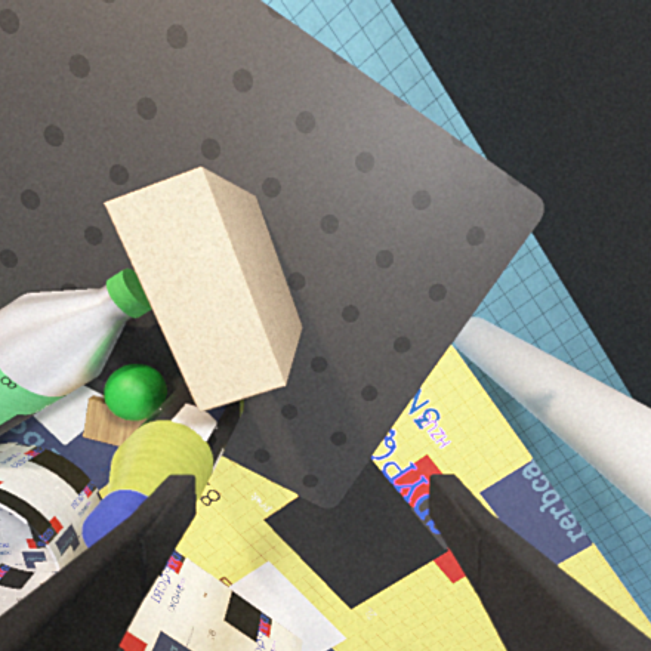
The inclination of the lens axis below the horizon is 78°.
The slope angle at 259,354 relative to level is 0°.
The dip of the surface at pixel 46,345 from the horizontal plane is 27°.
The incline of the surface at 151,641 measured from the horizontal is 90°.
